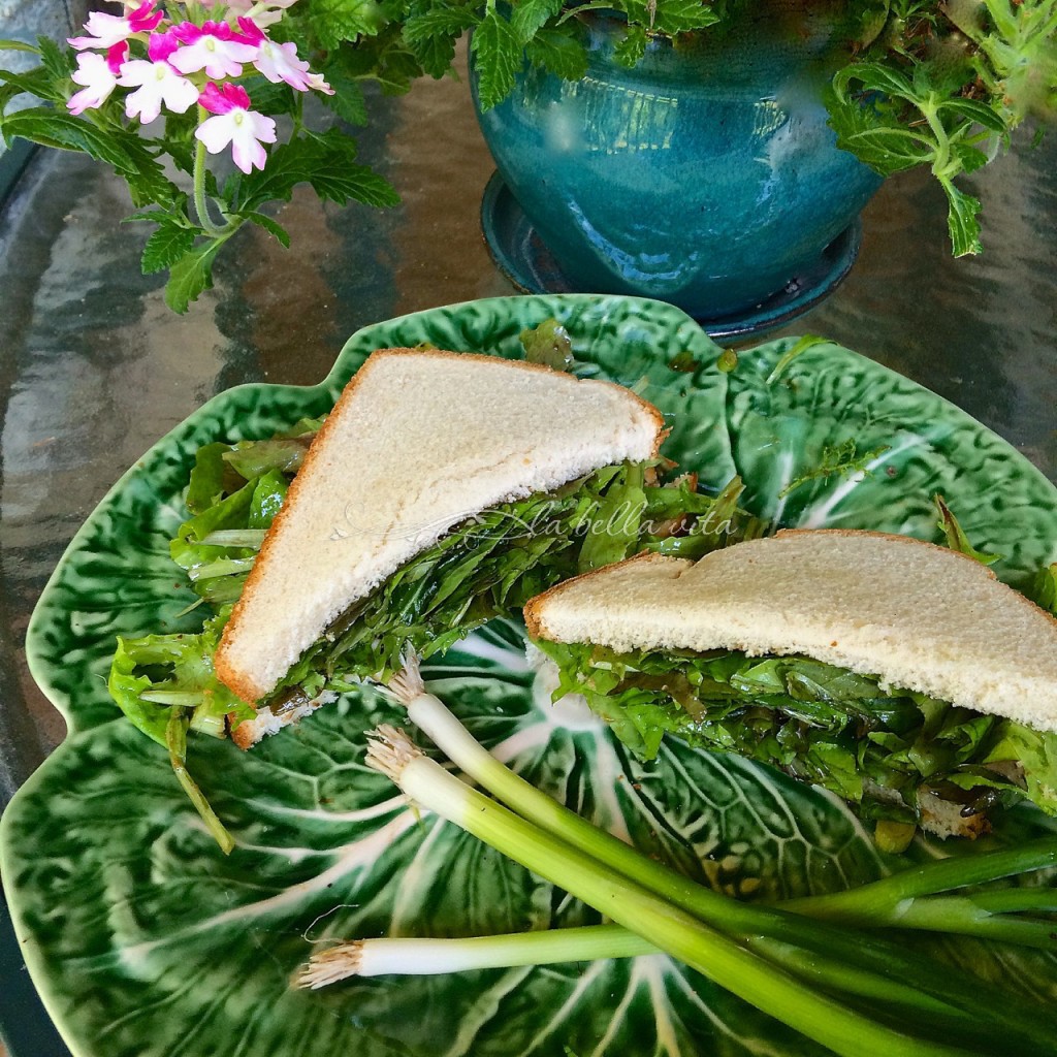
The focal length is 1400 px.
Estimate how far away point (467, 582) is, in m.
0.420
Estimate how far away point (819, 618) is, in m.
0.377
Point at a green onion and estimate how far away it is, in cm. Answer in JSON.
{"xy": [471, 954], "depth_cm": 35.6}
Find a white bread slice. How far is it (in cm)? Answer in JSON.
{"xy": [415, 485], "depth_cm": 41.0}
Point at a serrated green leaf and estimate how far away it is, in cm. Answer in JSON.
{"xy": [317, 173], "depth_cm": 44.0}
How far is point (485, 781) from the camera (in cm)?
38.9
